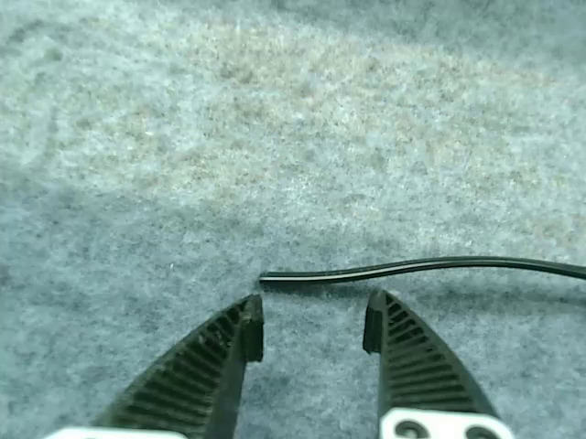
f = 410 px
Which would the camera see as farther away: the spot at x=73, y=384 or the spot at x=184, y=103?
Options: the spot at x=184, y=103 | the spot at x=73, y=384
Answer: the spot at x=184, y=103
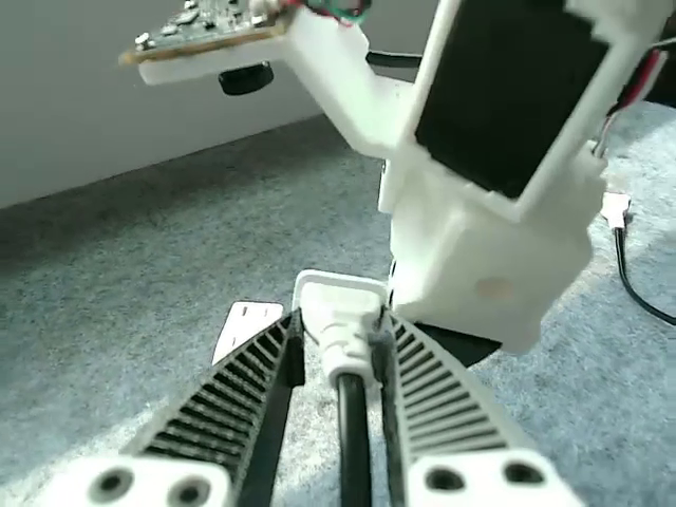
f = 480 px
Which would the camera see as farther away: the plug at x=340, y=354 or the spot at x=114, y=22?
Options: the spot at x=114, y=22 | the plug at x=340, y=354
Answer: the spot at x=114, y=22
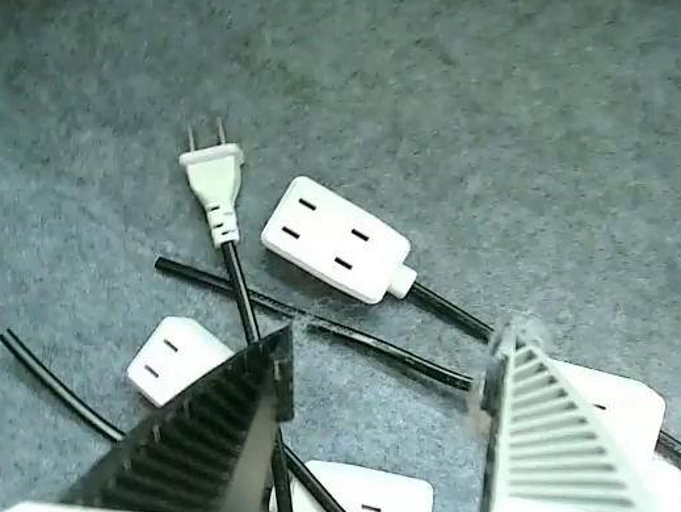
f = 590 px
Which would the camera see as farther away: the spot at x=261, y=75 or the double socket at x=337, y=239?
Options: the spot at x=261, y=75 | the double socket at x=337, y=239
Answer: the spot at x=261, y=75
